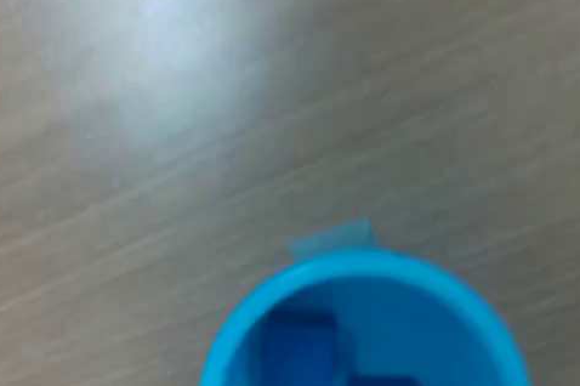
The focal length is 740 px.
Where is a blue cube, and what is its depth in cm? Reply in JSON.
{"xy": [296, 339], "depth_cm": 27.3}
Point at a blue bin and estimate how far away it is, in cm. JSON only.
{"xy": [410, 321], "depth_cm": 28.5}
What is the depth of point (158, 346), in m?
0.305
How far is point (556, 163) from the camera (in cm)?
28.1
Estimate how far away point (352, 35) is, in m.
0.283
